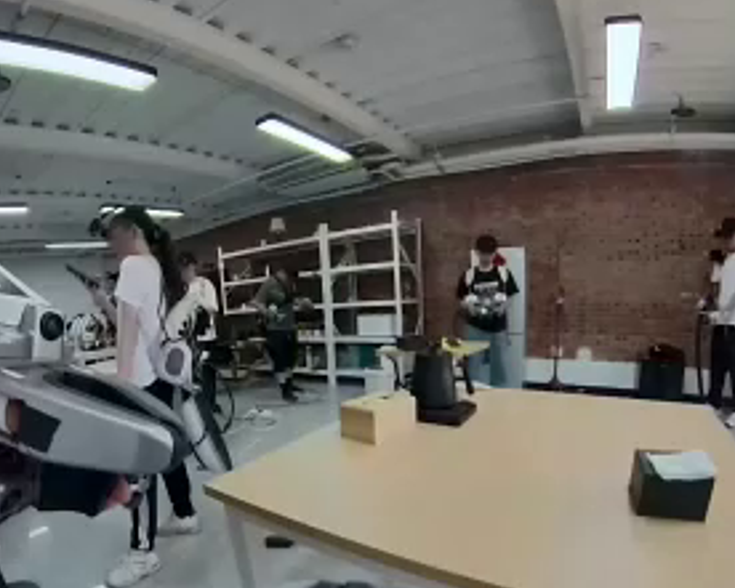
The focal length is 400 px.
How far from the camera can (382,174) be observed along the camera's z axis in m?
4.775

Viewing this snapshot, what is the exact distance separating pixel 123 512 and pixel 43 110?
3.221 metres

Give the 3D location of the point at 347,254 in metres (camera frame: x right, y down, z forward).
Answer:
(-0.241, -0.494, 4.990)

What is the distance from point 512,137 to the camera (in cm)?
426.6

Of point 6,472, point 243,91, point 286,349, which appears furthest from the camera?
point 286,349

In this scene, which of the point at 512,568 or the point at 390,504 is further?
the point at 390,504

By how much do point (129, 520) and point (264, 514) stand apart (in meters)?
1.783

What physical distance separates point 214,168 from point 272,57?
214.2 centimetres

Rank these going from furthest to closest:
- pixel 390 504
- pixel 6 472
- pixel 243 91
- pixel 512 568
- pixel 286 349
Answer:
pixel 286 349, pixel 243 91, pixel 390 504, pixel 512 568, pixel 6 472

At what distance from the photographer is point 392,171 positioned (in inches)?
184.21

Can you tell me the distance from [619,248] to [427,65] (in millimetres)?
2461

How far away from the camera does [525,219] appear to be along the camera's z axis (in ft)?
13.739

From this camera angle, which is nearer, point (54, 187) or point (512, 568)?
point (512, 568)

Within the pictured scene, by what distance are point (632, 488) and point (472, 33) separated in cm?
292.7

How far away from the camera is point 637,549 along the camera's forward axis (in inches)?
16.06

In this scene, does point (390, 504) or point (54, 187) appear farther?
point (54, 187)

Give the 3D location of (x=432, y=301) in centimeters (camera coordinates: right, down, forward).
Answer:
(75.6, 8.2, 468.2)

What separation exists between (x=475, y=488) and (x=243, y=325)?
16.690 ft

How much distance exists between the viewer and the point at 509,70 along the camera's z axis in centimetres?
302.1

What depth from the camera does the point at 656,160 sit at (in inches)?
138.76

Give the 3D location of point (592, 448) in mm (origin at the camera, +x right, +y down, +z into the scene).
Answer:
(491, 311, 760)

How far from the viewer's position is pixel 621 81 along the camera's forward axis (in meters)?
2.354

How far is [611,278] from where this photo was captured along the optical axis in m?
3.758
